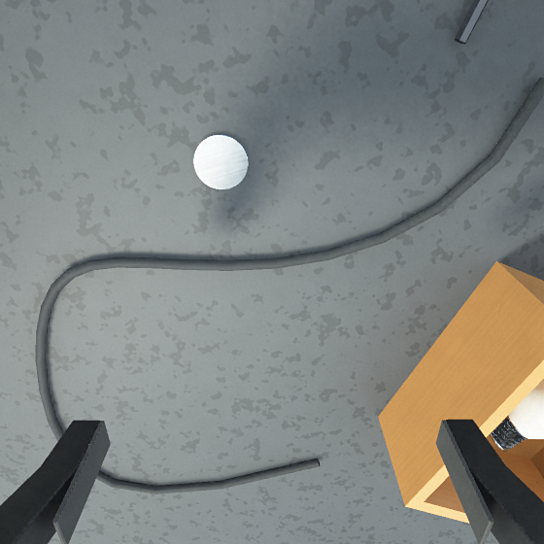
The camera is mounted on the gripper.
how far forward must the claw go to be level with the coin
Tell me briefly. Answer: Approx. 3.0 inches.
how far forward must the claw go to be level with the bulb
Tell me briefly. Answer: Approx. 2.2 inches.
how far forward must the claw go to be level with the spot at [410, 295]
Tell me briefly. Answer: Approx. 3.1 inches.
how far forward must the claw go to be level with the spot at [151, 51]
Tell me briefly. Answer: Approx. 3.0 inches.
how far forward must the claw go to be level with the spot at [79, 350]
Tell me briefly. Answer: Approx. 3.1 inches.
